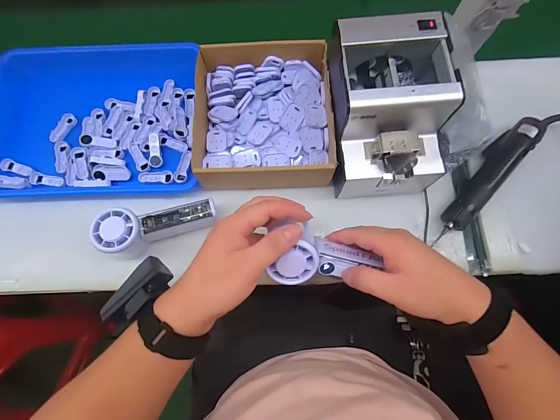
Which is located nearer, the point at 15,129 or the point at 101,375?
the point at 101,375

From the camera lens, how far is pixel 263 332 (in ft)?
1.646

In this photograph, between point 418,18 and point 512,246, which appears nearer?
point 418,18

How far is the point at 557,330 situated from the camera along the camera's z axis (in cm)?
43.5

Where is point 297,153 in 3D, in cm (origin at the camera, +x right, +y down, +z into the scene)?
(2.5, -8.1, 43.0)

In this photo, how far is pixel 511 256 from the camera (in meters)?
0.414

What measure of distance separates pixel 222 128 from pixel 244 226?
0.735ft

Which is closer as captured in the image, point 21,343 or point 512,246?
point 512,246

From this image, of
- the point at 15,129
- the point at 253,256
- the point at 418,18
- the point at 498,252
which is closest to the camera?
the point at 253,256

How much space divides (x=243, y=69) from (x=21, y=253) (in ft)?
1.564

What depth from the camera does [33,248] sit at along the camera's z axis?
1.718ft

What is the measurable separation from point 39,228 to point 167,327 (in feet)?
1.426

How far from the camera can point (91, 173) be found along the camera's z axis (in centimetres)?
44.2

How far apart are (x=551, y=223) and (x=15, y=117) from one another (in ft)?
2.721

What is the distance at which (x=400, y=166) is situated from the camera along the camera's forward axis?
36.8cm

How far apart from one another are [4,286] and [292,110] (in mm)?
470

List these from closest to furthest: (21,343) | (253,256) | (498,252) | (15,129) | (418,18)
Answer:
1. (253,256)
2. (418,18)
3. (498,252)
4. (15,129)
5. (21,343)

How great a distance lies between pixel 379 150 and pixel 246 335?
0.348 m

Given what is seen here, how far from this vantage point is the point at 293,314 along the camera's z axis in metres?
0.526

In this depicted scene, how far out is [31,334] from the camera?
1303 millimetres

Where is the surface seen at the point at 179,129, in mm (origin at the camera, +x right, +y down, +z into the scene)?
(-153, -122, 460)

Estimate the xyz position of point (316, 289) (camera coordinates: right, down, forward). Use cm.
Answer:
(6.5, 14.1, 54.0)

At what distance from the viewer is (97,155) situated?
0.452m
